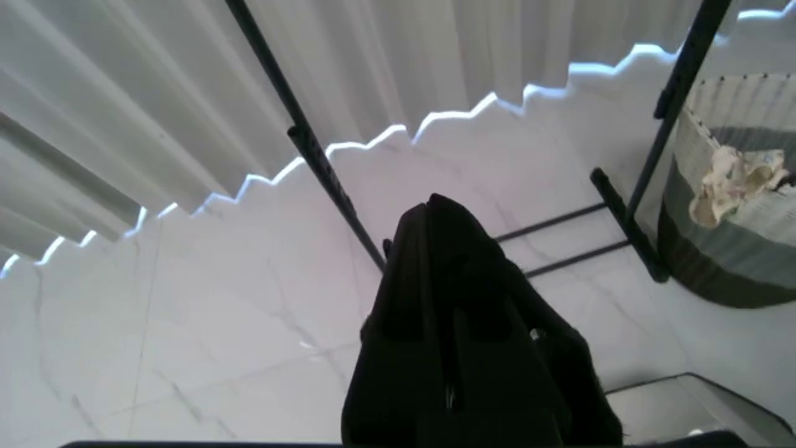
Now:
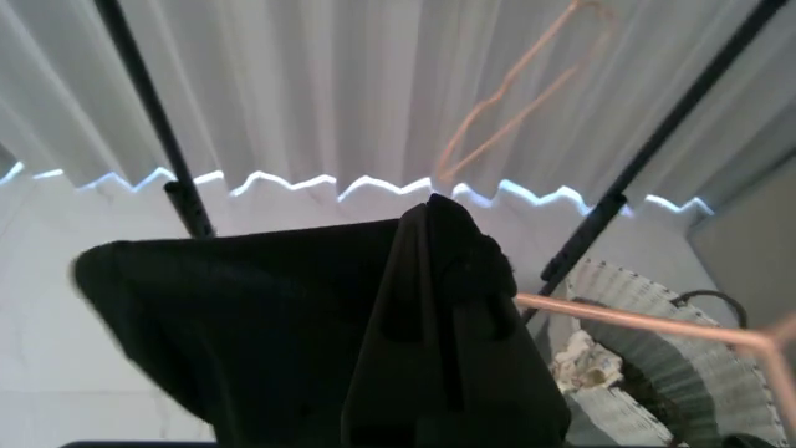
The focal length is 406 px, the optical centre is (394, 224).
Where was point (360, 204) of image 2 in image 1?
[434, 140]
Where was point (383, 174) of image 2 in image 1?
[448, 105]
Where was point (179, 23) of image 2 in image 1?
[226, 22]
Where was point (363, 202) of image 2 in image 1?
[437, 137]
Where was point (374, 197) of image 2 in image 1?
[446, 129]
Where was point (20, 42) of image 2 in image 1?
[113, 99]
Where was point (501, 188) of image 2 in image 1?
[571, 73]
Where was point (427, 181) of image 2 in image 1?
[492, 95]
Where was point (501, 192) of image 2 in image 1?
[572, 76]
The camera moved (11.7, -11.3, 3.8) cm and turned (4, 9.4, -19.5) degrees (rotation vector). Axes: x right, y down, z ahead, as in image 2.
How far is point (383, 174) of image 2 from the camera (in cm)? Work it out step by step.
Match in image 1: (448, 105)
Lens distortion: small
Corrected for the turn = (448, 105) rotated by (-4, -9.4, 19.5) degrees = (413, 149)
Shift in x = 413 − 383 = 30 px
Pixels from centre = 413 − 394 = 19 px
Depth = (focal length × move right − pixels from centre × move ahead) / shift = (406 × 11.7 − 19 × 3.8) / 30 = (4750.2 − 72.2) / 30 = 4678 / 30 = 155.9 cm
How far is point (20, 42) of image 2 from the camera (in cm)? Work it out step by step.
Match in image 1: (113, 99)
Lens distortion: small
Corrected for the turn = (113, 99) rotated by (-4, -9.4, 19.5) degrees = (76, 9)
Shift in x = 76 − 20 = 56 px
Pixels from centre = 76 − 394 = -318 px
Depth = (focal length × move right − pixels from centre × move ahead) / shift = (406 × 11.7 − (-318) × 3.8) / 56 = (4750.2 − (-1208.4)) / 56 = 5958.6 / 56 = 106.4 cm
